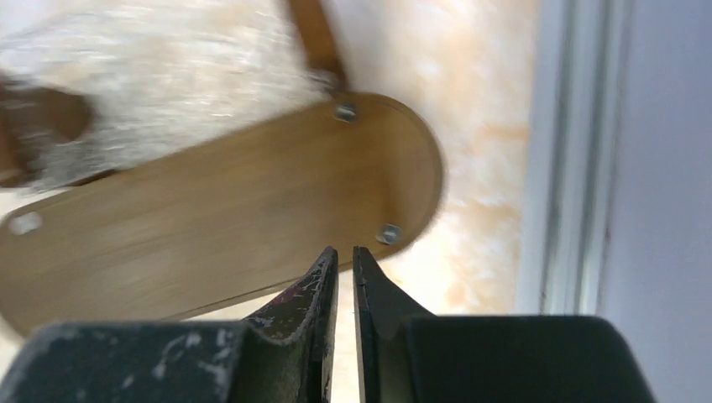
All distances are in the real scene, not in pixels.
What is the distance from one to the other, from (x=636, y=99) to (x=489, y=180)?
10.5 centimetres

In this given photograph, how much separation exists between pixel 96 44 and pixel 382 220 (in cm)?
22.6

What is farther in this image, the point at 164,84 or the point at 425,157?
the point at 164,84

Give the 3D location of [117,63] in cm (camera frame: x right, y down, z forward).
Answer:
(-16.2, -9.5, 24.3)

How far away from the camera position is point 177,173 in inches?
8.59

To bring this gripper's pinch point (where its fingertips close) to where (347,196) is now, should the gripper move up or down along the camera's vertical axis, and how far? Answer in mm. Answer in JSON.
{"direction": "up", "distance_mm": 25}

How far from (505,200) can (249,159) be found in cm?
16.3

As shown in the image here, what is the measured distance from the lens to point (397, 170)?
0.689 ft

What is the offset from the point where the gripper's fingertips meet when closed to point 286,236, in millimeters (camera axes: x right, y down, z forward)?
(-38, -1, 69)

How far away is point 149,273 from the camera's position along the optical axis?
0.738 ft

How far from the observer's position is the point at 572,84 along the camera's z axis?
0.756 ft

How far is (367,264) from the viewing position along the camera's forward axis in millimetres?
120

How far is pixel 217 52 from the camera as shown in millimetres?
238

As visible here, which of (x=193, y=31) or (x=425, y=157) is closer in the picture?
(x=425, y=157)

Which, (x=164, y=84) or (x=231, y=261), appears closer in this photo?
(x=231, y=261)

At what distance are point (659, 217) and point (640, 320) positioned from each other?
0.07 metres

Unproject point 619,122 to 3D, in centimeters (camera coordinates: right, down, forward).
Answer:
(16.9, -5.2, 23.1)

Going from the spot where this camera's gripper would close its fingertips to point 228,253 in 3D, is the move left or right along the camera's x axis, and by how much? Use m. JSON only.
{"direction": "left", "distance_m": 0.074}

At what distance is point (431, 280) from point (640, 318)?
0.13 m

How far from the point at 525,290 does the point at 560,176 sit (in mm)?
79

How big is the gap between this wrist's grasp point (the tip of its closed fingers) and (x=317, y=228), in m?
0.07

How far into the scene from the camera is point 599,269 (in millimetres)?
241

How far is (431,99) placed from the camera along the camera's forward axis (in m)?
0.23

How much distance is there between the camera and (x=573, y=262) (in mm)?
240

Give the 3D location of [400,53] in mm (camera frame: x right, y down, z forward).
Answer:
(28, -96, 230)
